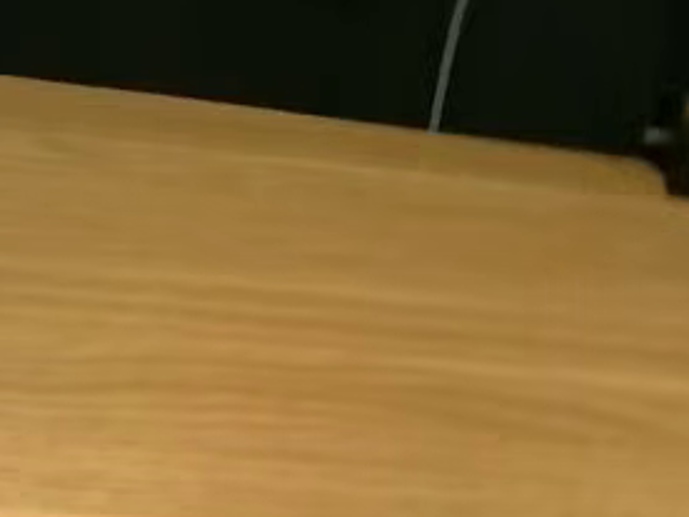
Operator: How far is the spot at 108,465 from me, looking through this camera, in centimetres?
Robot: ~32.2 centimetres.
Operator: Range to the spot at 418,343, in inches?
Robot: ~16.3 inches.
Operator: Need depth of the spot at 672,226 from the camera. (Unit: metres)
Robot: ~0.556 metres.
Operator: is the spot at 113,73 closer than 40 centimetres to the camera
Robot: Nope.
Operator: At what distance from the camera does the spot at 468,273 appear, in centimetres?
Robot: ~47.1 centimetres.
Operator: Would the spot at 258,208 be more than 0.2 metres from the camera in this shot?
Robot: Yep.
